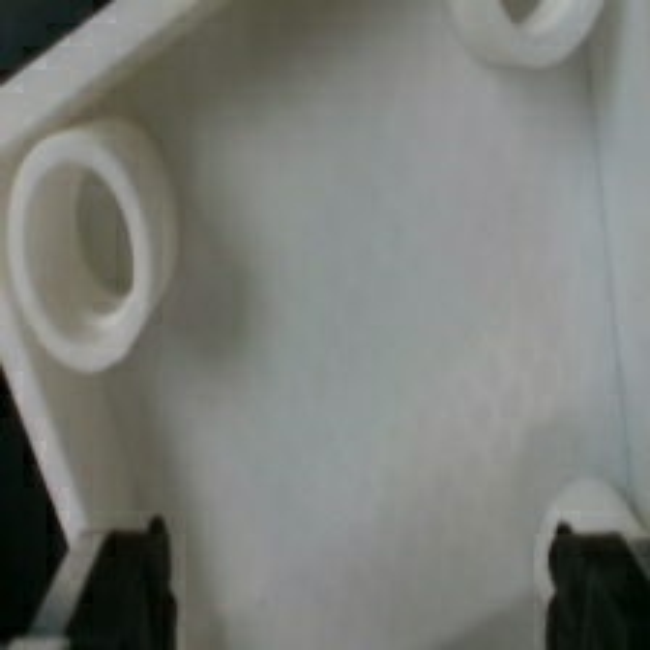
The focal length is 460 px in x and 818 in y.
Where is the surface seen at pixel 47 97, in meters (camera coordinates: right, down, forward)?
(-0.063, -0.028, 0.103)

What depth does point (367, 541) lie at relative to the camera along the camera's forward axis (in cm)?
15.6

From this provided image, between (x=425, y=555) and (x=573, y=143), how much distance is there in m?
0.087

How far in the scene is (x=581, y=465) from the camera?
0.503ft

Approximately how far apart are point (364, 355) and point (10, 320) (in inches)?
3.70

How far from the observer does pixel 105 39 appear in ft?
0.333

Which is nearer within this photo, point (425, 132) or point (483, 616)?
point (425, 132)

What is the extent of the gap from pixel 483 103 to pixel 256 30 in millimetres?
65

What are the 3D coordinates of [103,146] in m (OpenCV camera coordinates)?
(-0.051, -0.022, 0.104)

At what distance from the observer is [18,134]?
0.104 m

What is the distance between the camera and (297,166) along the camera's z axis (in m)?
0.132

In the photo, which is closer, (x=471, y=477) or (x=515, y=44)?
(x=515, y=44)

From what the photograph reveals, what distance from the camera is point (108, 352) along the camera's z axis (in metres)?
0.114

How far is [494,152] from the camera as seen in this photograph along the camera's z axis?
0.134 meters

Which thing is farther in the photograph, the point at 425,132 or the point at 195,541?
the point at 195,541

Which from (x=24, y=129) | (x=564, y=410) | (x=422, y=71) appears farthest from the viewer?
(x=564, y=410)

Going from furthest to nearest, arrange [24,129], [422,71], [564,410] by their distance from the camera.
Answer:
[564,410] > [422,71] > [24,129]

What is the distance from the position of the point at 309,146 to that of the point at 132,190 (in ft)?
0.159

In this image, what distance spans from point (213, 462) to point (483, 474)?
89mm

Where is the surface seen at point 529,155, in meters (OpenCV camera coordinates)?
(0.059, -0.027, 0.135)

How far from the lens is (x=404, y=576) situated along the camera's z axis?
0.523ft

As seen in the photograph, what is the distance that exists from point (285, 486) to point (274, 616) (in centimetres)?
3.0

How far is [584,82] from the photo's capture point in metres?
0.132
